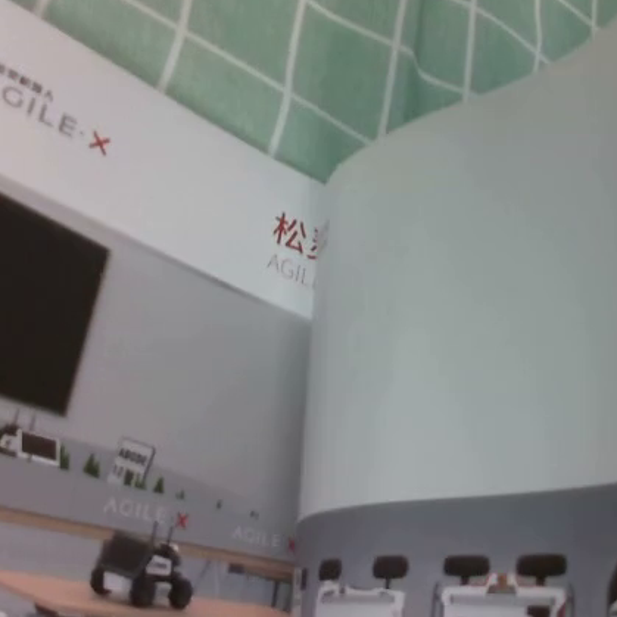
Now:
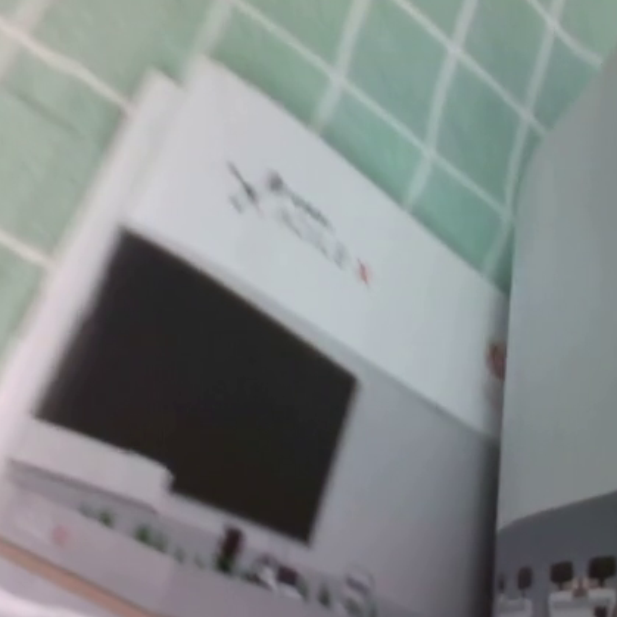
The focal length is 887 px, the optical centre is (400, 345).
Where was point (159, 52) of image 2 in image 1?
out of view
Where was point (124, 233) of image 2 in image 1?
out of view
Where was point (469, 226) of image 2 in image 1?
[241, 103]
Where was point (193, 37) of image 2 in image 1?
out of view
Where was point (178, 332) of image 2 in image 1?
out of view
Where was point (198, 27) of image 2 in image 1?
out of view
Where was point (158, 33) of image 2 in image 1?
out of view
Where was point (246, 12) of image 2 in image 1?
out of view
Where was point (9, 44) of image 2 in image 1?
out of view
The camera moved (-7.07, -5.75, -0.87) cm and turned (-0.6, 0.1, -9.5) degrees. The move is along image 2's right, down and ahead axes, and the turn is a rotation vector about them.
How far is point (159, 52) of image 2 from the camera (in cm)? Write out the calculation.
Same point in image 1: out of view, so can't triangulate
Estimated depth: about 26.6 cm
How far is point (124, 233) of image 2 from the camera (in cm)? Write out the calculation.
Same point in image 1: out of view, so can't triangulate
Estimated depth: about 24.5 cm
